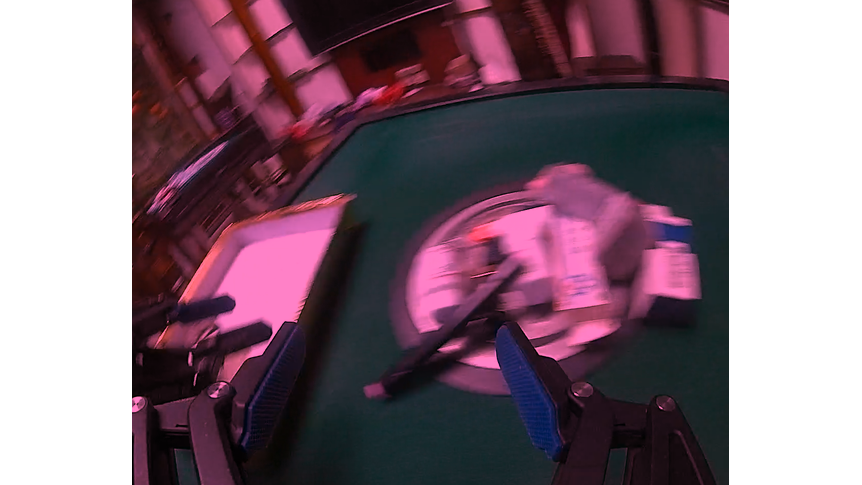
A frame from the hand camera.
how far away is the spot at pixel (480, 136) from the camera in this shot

43 centimetres

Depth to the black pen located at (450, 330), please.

20 centimetres

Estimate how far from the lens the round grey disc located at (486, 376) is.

19 centimetres

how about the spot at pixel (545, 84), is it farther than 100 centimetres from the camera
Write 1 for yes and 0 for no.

0

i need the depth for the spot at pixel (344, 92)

243 centimetres

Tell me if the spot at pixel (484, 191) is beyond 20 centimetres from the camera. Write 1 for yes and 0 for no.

1

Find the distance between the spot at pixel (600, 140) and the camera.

33 centimetres

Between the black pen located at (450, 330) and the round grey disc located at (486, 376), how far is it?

4 centimetres

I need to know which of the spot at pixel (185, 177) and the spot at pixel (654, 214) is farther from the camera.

the spot at pixel (185, 177)

